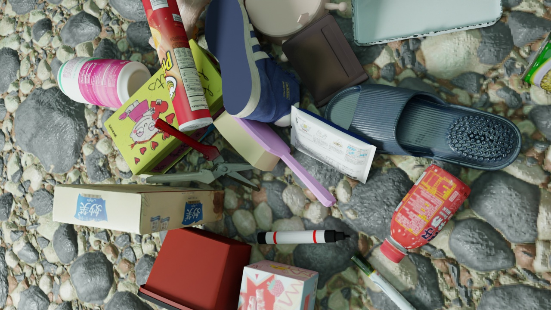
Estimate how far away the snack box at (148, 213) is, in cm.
60.3
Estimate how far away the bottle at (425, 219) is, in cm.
52.9
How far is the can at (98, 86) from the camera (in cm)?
73.8
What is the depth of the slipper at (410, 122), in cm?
53.4
